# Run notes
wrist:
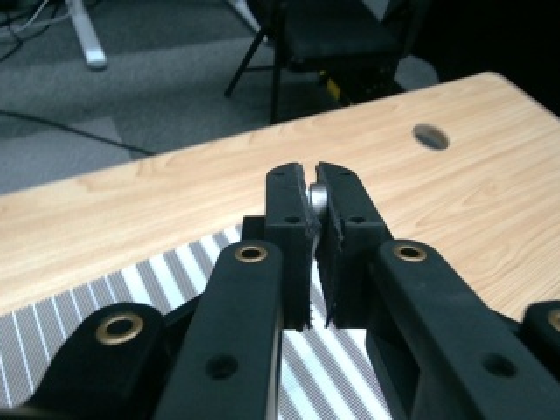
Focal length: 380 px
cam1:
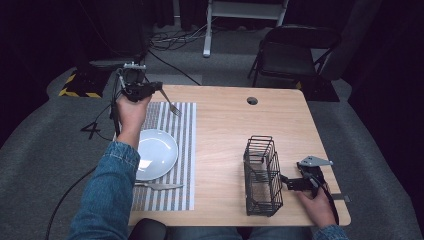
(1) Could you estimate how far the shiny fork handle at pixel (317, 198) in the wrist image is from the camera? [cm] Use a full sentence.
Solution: The shiny fork handle at pixel (317, 198) in the wrist image is at a depth of 10 cm.
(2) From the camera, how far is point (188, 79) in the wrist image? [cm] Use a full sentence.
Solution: Point (188, 79) in the wrist image sits 160 cm from the camera.
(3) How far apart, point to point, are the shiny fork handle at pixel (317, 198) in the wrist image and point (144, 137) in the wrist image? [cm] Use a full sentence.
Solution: A straight line from the shiny fork handle at pixel (317, 198) in the wrist image to point (144, 137) in the wrist image would be 138 cm long.
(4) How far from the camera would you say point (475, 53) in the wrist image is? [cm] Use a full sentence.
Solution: From where the picture was taken, point (475, 53) in the wrist image is about 132 cm away.
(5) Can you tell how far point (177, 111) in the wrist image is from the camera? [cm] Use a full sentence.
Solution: From where the picture was taken, point (177, 111) in the wrist image is about 147 cm away.
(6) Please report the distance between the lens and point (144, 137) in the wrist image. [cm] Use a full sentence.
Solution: The distance from the camera to point (144, 137) in the wrist image comes out to 136 cm.
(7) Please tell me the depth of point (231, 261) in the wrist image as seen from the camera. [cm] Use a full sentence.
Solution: Point (231, 261) in the wrist image sits 7 cm from the camera.
